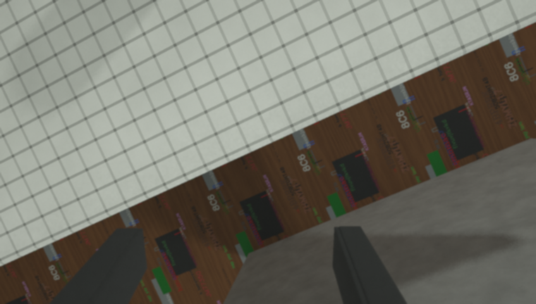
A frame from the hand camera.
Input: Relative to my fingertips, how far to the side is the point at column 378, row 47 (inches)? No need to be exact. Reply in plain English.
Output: The lateral shift required before the jaws line up with the point at column 378, row 47 is 4 in right.
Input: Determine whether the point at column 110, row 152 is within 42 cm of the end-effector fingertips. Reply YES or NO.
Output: YES.
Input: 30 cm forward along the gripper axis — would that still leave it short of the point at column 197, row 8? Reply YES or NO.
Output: NO.
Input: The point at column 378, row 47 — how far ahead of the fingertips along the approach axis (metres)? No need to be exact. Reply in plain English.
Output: Moving straight along its axis, the tool tip reaches the level of the point at column 378, row 47 after 0.17 m.
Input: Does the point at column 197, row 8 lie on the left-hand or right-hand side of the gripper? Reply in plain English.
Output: To center on the point at column 197, row 8, the arm must translate left.
